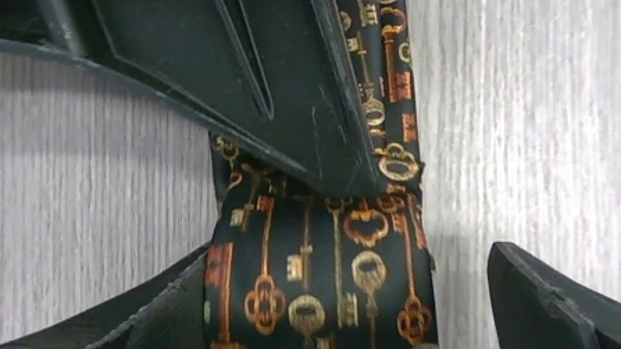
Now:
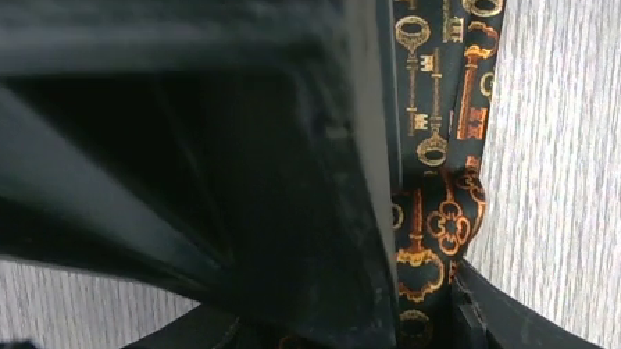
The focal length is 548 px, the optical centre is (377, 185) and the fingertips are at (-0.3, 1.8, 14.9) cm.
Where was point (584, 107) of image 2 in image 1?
[526, 116]
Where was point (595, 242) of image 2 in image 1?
[550, 233]
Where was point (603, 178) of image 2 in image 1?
[549, 178]
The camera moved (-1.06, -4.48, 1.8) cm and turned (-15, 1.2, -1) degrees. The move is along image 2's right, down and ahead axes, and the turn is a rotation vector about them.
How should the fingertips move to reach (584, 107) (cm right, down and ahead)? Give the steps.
In image 1: (526, 116)
Lens distortion: small
Corrected for the turn = (526, 116) rotated by (15, -1.2, 1) degrees = (526, -35)
Disparity in y = -35 - 107 = -142 px
Pixels from centre = -35 - 185 = -220 px
Depth = (focal length * move down - pixels from centre * move ahead) / disparity = (548 * (-4.48) - (-220) * 1.8) / (-142) = (-2455.04 - (-396)) / (-142) = -2059.04 / (-142) = 14.5 cm
Right of the camera = (x - centre x) * depth / focal length = (584 - 377) * 14.5 / 548 = 5.5 cm
Down from the camera = (y - centre y) * depth / focal length = (107 - 185) * 14.5 / 548 = -2.1 cm
From the fingertips = (right, down, depth) - fingertips = (5.5, -2.1, 14.5) - (-0.3, 1.8, 14.9) = (5.8, -3.9, -0.4) cm
Between the fingers? no
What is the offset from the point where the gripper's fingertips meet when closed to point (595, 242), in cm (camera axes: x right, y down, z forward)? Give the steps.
In image 1: (550, 233)
Lens distortion: small
Corrected for the turn = (550, 233) rotated by (15, -1.2, 1) degrees = (540, 92)
Disparity in y = 92 - 242 = -150 px
Pixels from centre = 92 - 185 = -93 px
Depth = (focal length * move down - pixels from centre * move ahead) / disparity = (548 * (-4.48) - (-93) * 1.8) / (-150) = (-2455.04 - (-167.4)) / (-150) = -2287.64 / (-150) = 15.3 cm
Right of the camera = (x - centre x) * depth / focal length = (595 - 377) * 15.3 / 548 = 6.1 cm
Down from the camera = (y - centre y) * depth / focal length = (242 - 185) * 15.3 / 548 = 1.6 cm
From the fingertips = (right, down, depth) - fingertips = (6.1, 1.6, 15.3) - (-0.3, 1.8, 14.9) = (6.4, -0.2, 0.4) cm
Between the fingers? no
